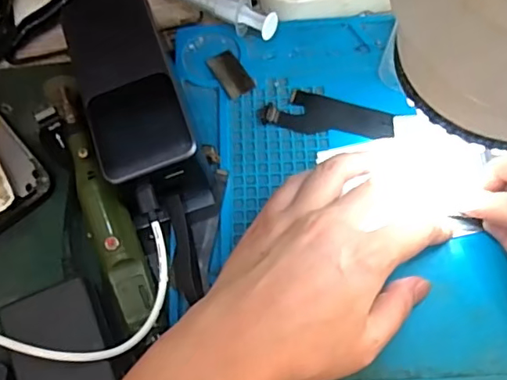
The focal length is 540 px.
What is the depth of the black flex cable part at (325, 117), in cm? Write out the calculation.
Edge pixels: (267, 104), (393, 135)
Actual size ≈ 8.4 cm
Apparent size = √((393 - 267)² + (135 - 104)²) = 130 px
Distance from the camera = focal length × actual size / apparent size = 540 × 8.4 / 130 = 34.9 cm
